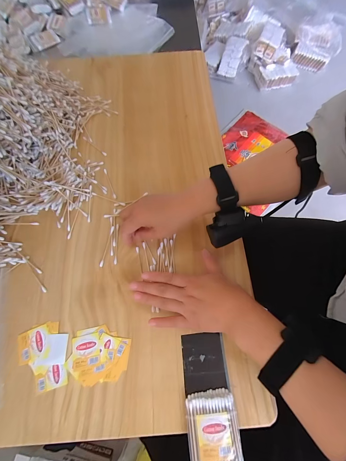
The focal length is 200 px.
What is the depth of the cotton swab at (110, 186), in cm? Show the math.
Opposite edges: (104, 167), (115, 200)
True size ≈ 6.6 cm
Size in the image = √((115 − 104)² + (200 − 167)²) = 35 px
Distance from the camera = focal length × true size ÷ size in the image = 200 × 6.6 ÷ 35 = 37.7 cm
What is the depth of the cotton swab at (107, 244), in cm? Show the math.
Opposite edges: (114, 226), (100, 267)
True size ≈ 7.4 cm
Size in the image = √((114 − 100)² + (267 − 226)²) = 43 px
Distance from the camera = focal length × true size ÷ size in the image = 200 × 7.4 ÷ 43 = 34.4 cm
